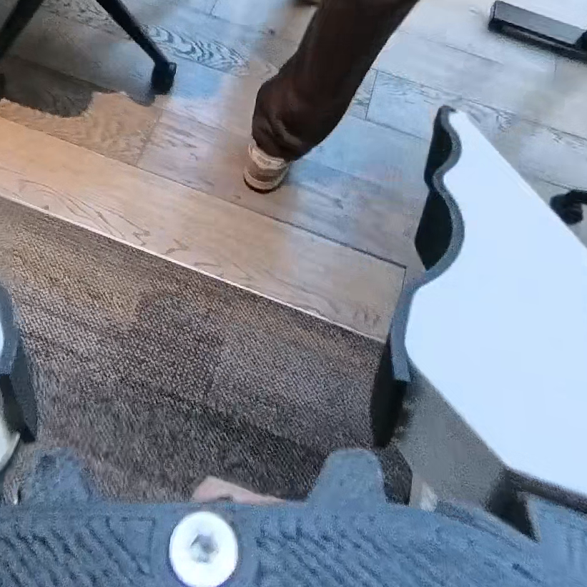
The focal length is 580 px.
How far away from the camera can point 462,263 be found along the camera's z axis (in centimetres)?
9.0

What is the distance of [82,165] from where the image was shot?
3.776ft

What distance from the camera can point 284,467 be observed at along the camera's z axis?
1.088 m

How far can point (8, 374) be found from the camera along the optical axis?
2.75 inches

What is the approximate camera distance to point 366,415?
1148mm

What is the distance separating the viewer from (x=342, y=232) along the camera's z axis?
1248mm
